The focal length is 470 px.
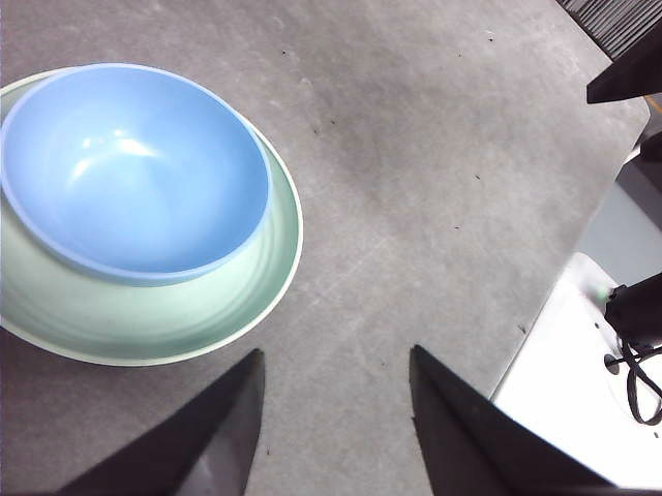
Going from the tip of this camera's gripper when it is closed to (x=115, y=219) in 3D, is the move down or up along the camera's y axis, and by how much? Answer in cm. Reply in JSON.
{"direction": "up", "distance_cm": 4.7}

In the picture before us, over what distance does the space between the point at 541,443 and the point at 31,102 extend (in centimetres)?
26.7

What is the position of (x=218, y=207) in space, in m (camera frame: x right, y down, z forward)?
(-0.076, -0.026, 0.299)

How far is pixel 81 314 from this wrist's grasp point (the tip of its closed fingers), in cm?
17.0

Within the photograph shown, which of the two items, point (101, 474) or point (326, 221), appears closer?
point (101, 474)

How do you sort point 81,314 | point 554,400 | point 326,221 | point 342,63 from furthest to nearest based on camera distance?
point 342,63 > point 554,400 > point 326,221 > point 81,314

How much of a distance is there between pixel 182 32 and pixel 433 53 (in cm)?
29.7

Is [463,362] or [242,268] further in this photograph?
[463,362]

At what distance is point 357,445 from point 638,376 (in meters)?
0.316

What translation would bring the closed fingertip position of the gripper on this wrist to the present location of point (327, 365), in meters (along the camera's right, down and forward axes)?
(-0.009, 0.049, 0.191)

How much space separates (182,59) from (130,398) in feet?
0.850

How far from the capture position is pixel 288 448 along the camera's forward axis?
0.279 m

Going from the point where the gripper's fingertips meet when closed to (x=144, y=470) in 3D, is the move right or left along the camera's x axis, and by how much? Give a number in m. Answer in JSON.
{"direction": "left", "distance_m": 0.030}

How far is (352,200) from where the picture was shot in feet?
1.279

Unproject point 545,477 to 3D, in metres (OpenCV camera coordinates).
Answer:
(0.030, 0.033, 0.068)

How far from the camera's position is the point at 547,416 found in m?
0.382

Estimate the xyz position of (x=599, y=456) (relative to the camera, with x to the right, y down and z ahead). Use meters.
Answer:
(0.215, 0.172, 0.389)

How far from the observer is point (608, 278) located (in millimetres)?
507

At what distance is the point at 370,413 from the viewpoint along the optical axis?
0.313 m

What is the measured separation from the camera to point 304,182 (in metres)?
0.374

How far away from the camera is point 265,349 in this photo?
0.985ft

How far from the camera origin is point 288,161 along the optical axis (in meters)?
0.375

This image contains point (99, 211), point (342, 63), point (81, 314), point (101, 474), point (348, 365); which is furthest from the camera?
point (342, 63)

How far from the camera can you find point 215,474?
0.087 metres

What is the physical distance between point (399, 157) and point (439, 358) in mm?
189

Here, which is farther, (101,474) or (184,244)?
(184,244)

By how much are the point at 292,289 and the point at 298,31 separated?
268 millimetres
